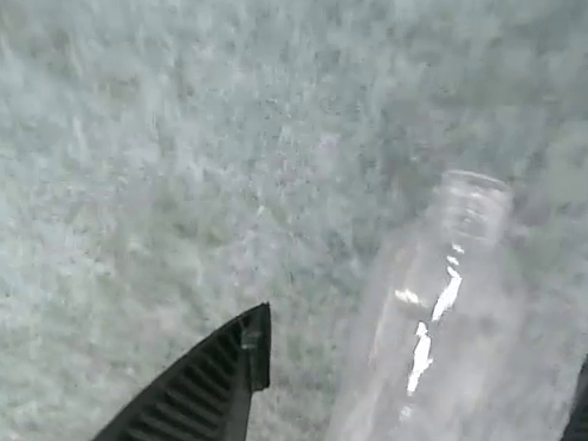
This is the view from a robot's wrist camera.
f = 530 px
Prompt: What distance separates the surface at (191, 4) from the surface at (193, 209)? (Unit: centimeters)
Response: They're about 5.7 centimeters apart.

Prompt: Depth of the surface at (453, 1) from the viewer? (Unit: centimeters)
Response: Roughly 14.0 centimeters from the viewpoint.

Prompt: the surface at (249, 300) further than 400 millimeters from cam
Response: Nope

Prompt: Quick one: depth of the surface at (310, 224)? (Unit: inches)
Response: It's 6.4 inches away.

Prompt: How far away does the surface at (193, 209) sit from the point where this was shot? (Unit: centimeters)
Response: 16.5 centimeters.

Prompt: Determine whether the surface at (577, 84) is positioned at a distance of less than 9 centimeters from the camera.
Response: Nope

